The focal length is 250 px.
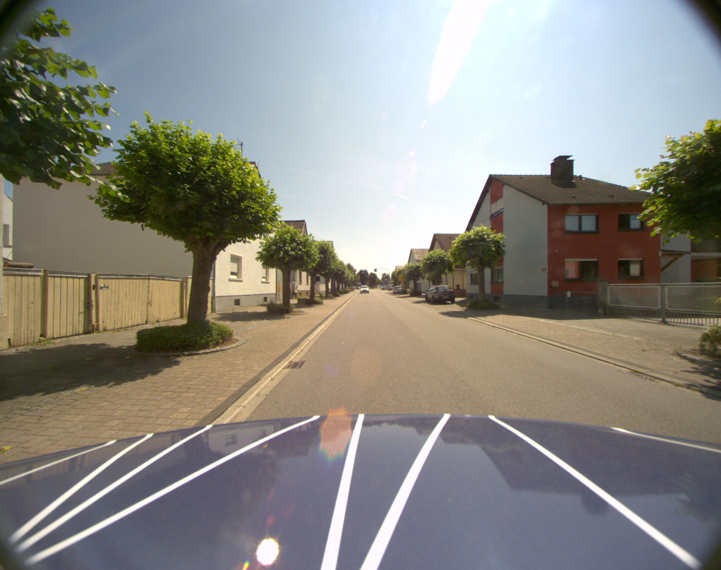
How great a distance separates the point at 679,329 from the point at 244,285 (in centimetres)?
1936

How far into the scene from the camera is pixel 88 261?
12.4m

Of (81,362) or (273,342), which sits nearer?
(81,362)

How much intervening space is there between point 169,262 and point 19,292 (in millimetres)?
7220

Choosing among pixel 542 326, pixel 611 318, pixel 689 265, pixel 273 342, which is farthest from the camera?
pixel 689 265

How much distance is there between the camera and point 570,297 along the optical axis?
530 inches

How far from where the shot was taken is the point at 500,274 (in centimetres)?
2036

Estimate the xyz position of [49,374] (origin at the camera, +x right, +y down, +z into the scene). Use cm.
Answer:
(-552, 153, 448)

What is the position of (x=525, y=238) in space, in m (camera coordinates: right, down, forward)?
(10.88, -3.25, 16.80)

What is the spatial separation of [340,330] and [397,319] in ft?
10.7

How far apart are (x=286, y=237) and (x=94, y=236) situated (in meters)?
9.37

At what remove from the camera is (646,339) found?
7.19 meters

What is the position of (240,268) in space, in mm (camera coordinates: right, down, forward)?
(-7370, -1183, 15362)

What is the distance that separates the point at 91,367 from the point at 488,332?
10.5 m

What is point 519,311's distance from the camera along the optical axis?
47.2 ft

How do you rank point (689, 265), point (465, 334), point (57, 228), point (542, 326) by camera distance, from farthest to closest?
point (689, 265), point (57, 228), point (542, 326), point (465, 334)

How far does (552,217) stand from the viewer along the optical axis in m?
14.7

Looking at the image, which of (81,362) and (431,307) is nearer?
(81,362)

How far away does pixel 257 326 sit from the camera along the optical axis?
1003cm

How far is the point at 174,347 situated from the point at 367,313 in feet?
34.5

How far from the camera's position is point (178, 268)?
40.6 ft

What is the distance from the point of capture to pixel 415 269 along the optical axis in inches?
1429

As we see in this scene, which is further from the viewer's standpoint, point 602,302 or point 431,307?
point 431,307
